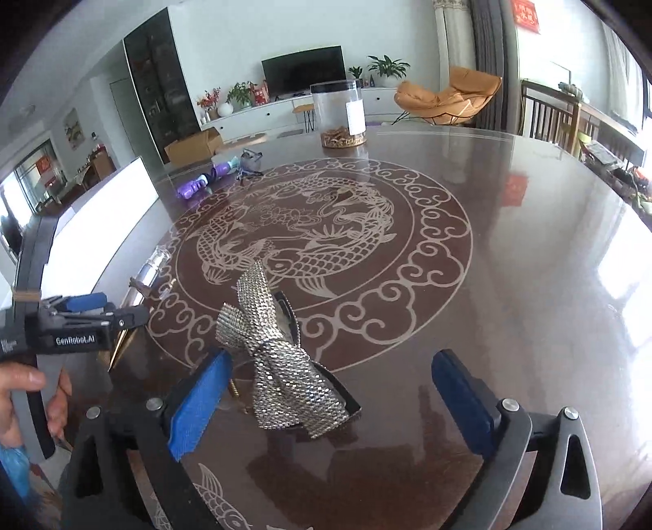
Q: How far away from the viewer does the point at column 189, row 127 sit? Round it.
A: Depth: 248 centimeters.
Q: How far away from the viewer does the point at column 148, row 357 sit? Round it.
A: Depth: 16 centimeters.
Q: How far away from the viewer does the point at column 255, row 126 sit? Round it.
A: Depth: 242 centimeters.
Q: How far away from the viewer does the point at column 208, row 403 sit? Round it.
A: Depth: 8 centimeters.
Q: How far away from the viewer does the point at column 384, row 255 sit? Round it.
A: Depth: 20 centimeters.
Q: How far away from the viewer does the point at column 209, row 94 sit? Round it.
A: Depth: 221 centimeters.
